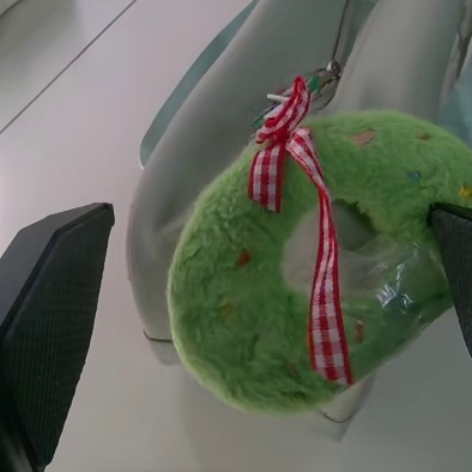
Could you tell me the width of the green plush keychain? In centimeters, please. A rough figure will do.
5
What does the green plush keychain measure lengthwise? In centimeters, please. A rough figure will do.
8
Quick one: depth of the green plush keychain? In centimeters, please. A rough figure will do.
10
